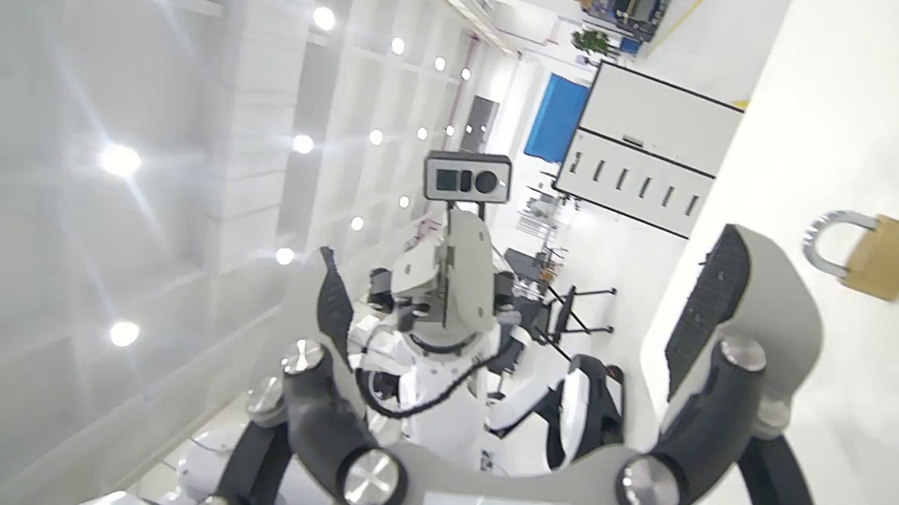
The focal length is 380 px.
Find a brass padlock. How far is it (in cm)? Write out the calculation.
Pixel: (888, 259)
Endpoints: (851, 289), (877, 215)
Size in pixels = sqrt((877 - 851)^2 + (289 - 215)^2) = 78 px
True size ≈ 4.4 cm
Distance from the camera = focal length * true size / size in pixels = 380 * 4.4 / 78 = 21.4 cm
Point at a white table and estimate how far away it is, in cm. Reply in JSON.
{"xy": [896, 64], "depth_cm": 25.4}
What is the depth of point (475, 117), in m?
6.330
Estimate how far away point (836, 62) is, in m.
0.328
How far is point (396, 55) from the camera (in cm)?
483.1
